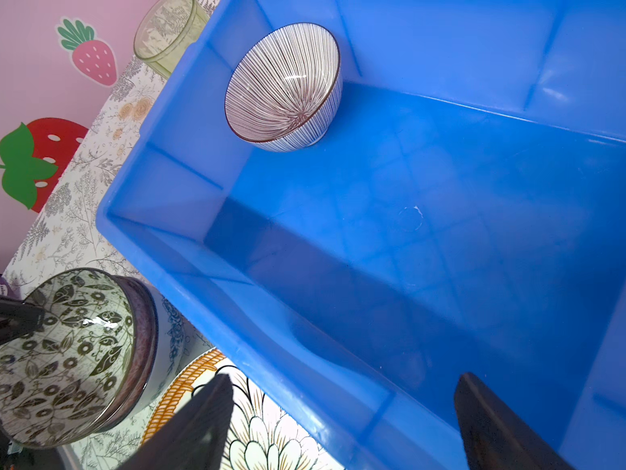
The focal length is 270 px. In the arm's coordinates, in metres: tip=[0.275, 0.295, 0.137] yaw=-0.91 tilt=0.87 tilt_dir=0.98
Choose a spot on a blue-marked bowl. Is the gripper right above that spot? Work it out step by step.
Blue-marked bowl: at (171, 331)
Where the gripper would land: (396, 364)
Error right in the image ~ -0.183 m
Error up in the image ~ 0.023 m
Image right, in the arm's axes = (cos(yaw), sin(yaw)) = (cos(-0.91), sin(-0.91)) = (0.614, -0.790)
Image up, in the arm's axes = (-sin(yaw), cos(yaw)) = (0.790, 0.614)
Move = error right * image right + error up * image up = -0.183 * (0.614, -0.790) + 0.023 * (0.790, 0.614) = (-0.094, 0.159) m
New position = tip + move = (0.275, 0.295) + (-0.094, 0.159) = (0.181, 0.454) m
Length of the move = sqrt((-0.094)**2 + 0.159**2) = 0.185 m
Lined up (within 0.02 m)? 0.185 >= 0.02, so no
